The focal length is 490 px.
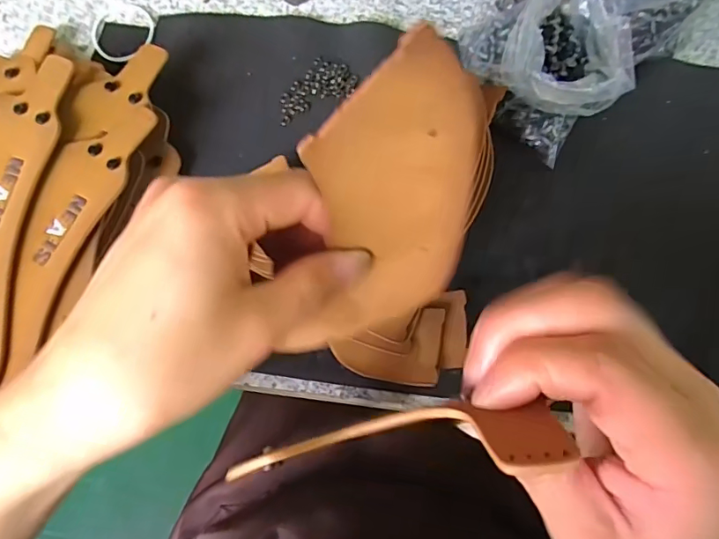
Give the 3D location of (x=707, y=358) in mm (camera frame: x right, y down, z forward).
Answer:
(195, 50, 277)

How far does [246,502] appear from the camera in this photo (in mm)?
393

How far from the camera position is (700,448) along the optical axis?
118 millimetres

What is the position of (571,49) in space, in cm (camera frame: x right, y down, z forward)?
(12.4, -12.9, 29.0)

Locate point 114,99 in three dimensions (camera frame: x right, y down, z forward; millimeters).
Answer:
(-146, -101, 293)

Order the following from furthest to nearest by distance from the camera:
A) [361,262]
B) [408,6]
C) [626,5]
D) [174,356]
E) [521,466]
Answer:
[408,6]
[626,5]
[361,262]
[174,356]
[521,466]

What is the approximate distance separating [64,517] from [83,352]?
137.3 centimetres

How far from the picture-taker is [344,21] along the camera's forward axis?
13.41 inches

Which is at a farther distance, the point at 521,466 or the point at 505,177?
the point at 505,177

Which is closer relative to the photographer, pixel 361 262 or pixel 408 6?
pixel 361 262

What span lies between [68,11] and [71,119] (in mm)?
117

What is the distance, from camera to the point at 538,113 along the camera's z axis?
29.3 cm

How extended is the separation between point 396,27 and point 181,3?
0.500 feet

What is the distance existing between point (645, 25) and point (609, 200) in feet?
0.334

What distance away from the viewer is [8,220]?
27.6 centimetres

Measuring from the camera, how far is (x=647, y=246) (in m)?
0.286

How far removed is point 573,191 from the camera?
0.300 metres

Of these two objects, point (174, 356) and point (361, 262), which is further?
point (361, 262)

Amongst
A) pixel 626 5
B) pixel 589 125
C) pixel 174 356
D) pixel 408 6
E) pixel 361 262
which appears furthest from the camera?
pixel 408 6

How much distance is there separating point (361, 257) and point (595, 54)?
20.7cm

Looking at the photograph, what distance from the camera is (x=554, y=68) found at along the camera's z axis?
11.53 inches

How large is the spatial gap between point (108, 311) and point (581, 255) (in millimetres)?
250

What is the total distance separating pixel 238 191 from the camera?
0.486ft
